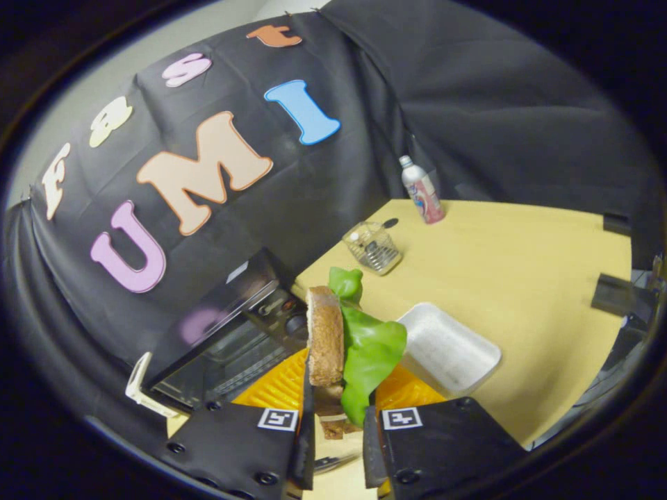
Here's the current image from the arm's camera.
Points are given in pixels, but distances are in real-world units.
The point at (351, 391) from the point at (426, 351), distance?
0.212 m
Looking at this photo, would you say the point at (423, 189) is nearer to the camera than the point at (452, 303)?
no
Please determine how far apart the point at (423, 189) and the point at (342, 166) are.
0.368 m
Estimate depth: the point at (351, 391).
0.081 m
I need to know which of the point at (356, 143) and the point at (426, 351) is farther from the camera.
the point at (356, 143)
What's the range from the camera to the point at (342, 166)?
0.752 m
